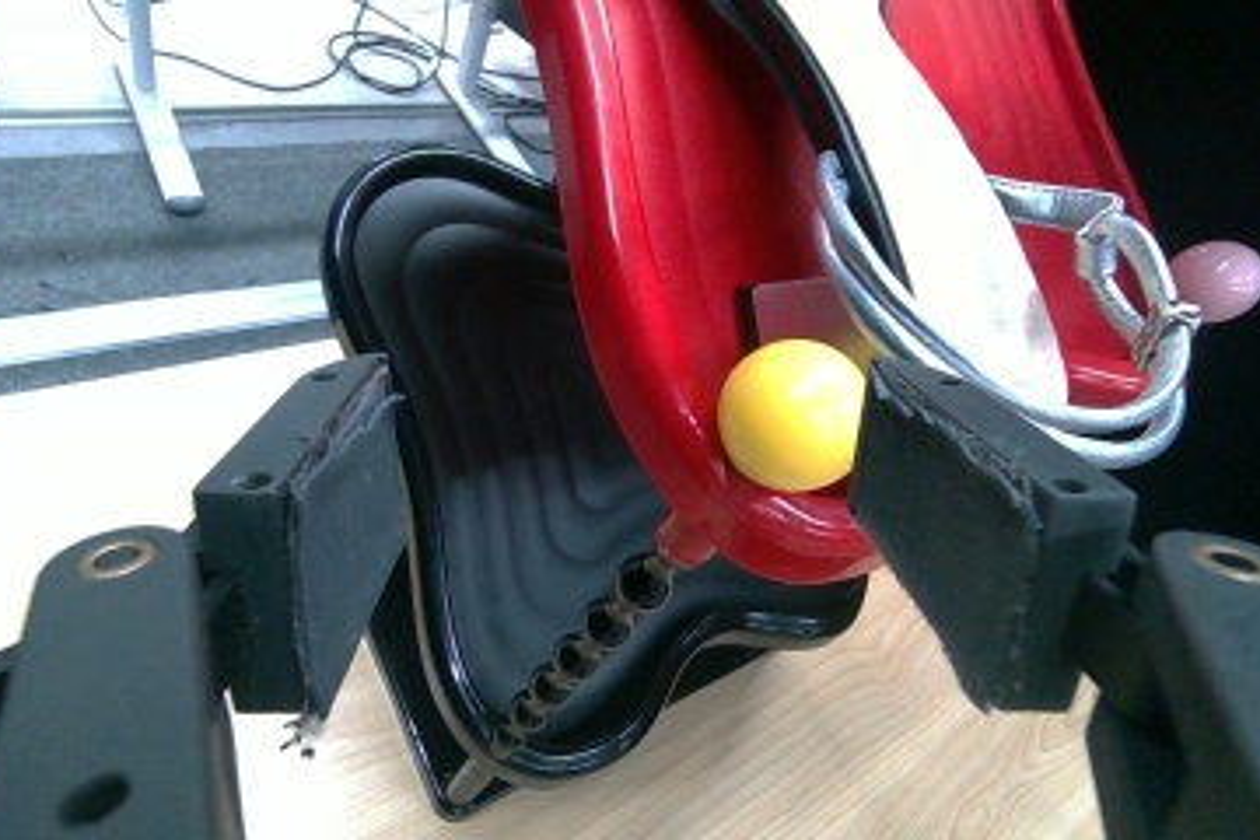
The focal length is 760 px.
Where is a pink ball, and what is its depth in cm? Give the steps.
Position in the image: (1219, 278)
Edge pixels: (1205, 243), (1240, 312)
Size in pixels = √((1240 − 1205)² + (312 − 243)²) = 77 px
True size ≈ 2.9 cm
Depth = focal length × true size / size in pixels = 760 × 2.9 / 77 = 28.6 cm
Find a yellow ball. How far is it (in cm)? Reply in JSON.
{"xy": [789, 414], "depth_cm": 14.7}
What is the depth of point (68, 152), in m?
1.402
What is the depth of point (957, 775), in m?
0.521
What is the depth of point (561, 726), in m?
0.344
